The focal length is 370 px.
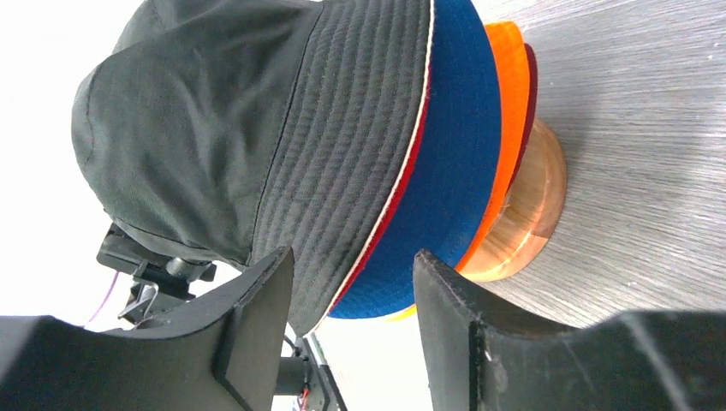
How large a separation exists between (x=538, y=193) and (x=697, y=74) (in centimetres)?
10.7

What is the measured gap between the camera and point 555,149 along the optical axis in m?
0.27

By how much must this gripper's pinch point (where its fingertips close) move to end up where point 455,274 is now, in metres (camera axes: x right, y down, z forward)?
(0.032, 0.001, -0.040)

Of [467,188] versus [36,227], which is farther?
[36,227]

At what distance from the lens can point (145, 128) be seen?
0.558ft

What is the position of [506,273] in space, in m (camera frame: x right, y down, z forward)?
(0.118, 0.051, 0.296)

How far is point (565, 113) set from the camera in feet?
0.93

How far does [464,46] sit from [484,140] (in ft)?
0.15

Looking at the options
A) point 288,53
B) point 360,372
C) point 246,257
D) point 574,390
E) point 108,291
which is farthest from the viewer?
point 108,291

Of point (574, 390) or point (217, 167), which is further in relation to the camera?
point (217, 167)

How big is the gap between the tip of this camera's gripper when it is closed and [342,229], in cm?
1.6

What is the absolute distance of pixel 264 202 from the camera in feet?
0.56

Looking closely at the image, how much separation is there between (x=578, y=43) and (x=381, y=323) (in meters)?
0.36

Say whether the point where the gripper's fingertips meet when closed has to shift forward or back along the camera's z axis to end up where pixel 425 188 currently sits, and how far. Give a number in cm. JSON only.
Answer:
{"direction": "forward", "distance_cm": 3.8}

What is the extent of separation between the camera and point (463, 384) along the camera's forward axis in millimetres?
76

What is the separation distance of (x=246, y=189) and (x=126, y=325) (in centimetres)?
41.7

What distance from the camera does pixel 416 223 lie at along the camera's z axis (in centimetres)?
19.3

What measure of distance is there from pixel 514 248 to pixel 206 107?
0.755ft

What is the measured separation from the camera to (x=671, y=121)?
0.22 m

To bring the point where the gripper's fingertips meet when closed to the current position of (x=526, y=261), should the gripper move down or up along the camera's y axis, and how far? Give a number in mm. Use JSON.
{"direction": "down", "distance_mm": 22}

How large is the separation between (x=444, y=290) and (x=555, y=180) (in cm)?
20.8

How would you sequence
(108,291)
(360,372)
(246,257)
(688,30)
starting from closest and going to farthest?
1. (246,257)
2. (688,30)
3. (360,372)
4. (108,291)

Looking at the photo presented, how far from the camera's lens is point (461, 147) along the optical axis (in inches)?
7.15

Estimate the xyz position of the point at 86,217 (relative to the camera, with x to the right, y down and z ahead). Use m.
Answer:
(-0.554, 0.016, 0.748)

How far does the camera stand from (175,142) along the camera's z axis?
171 mm

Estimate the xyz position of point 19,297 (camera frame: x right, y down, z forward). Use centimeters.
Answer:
(-68.7, 17.7, 74.2)
